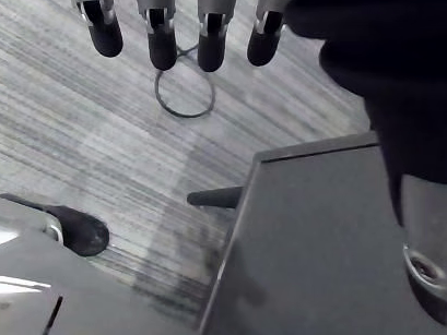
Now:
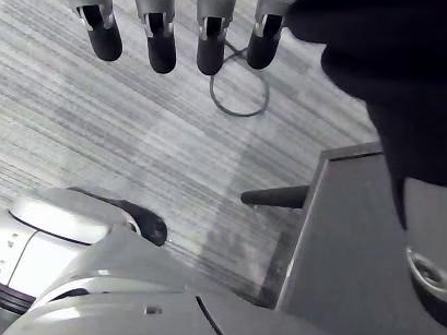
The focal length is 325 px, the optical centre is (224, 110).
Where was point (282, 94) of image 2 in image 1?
[228, 95]
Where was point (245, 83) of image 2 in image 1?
[191, 84]
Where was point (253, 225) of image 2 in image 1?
[199, 225]
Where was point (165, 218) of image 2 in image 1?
[108, 223]
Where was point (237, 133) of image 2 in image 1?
[183, 134]
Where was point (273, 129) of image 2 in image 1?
[220, 130]
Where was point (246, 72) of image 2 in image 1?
[192, 72]
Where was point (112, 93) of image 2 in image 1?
[48, 93]
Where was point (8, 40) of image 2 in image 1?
out of view
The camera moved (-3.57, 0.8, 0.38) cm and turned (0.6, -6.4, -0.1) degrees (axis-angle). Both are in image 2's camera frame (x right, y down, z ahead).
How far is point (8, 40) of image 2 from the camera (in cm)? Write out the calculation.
Same point in image 1: out of view, so can't triangulate
Depth by eye ≈ 54.8 cm
